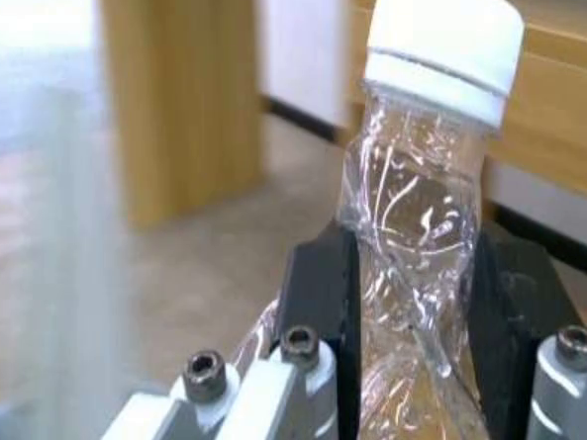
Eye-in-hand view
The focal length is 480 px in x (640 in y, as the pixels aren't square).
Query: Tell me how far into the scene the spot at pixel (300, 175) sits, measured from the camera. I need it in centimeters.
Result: 139.9
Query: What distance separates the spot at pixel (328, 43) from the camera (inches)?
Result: 54.6
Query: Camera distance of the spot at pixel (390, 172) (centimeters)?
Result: 11.8
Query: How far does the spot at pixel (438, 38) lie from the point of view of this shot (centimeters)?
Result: 11.1
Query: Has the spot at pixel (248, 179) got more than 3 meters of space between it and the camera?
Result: nope
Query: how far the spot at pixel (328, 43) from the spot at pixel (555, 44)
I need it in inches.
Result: 43.0
